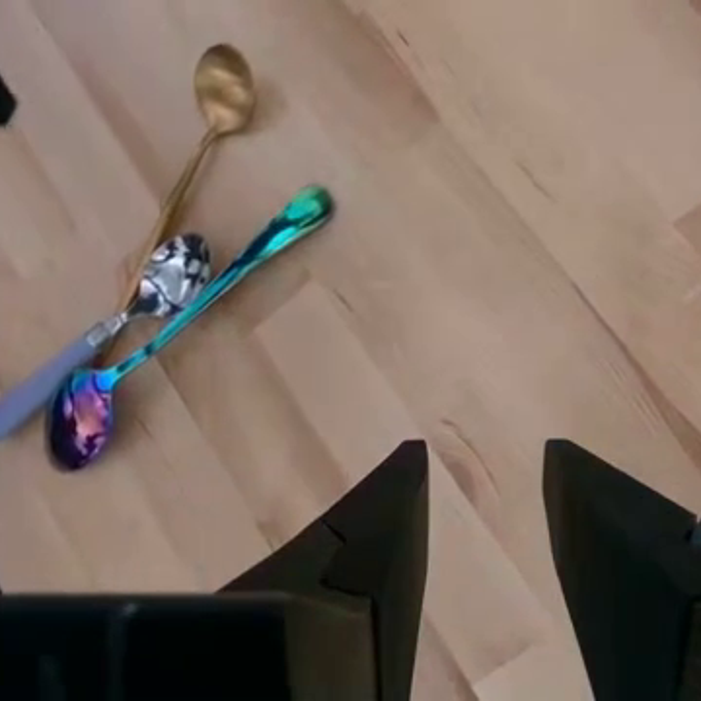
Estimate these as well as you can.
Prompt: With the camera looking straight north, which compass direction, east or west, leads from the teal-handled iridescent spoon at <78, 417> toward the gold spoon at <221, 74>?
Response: East.

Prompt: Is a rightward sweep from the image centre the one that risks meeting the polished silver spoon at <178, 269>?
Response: No.

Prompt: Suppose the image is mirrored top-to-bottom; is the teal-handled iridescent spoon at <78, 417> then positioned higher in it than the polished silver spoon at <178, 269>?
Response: Yes.

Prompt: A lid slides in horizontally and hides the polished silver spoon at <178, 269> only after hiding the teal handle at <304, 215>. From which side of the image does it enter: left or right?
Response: Right.

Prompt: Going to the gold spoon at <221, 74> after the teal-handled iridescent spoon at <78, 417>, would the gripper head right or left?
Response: Right.

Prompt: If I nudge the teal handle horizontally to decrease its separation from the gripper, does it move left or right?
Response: Right.

